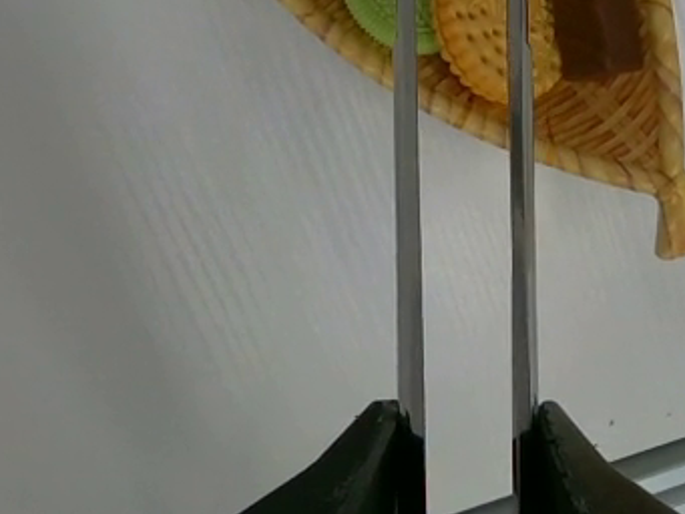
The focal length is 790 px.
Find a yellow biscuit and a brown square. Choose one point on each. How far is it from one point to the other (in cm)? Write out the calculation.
Yellow biscuit: pixel (471, 17), depth ≈ 22.4 cm
Brown square: pixel (597, 13), depth ≈ 22.9 cm
Offset across the image ≈ 3.7 cm
Depth offset = 22.9 − 22.4 = 0.5 cm
Total distance = √(offset across the image² + depth offset²) = √(3.7² + 0.5²) = 3.7 cm
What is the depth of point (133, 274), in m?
0.283
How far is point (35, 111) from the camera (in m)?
0.259
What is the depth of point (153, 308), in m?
0.288
